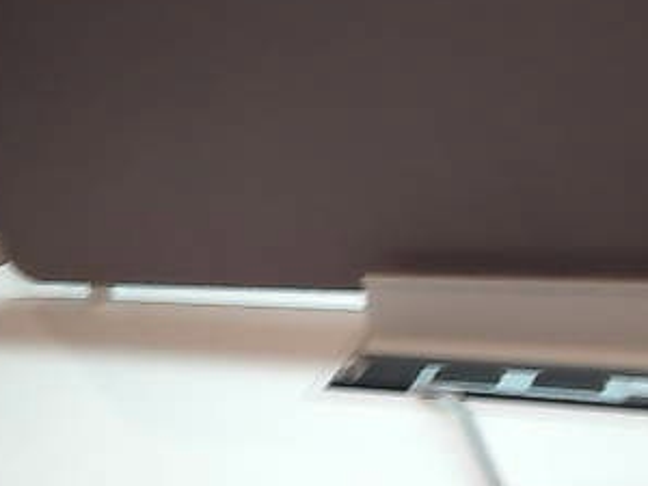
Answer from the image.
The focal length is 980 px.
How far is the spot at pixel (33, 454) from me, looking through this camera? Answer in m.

about 0.732 meters

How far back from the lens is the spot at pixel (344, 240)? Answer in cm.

about 83.6 centimeters

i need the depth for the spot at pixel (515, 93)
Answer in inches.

about 28.0 inches

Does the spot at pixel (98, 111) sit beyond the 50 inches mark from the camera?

no

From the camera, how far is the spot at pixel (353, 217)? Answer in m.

about 0.820 meters

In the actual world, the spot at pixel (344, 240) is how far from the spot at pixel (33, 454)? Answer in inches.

about 11.9 inches

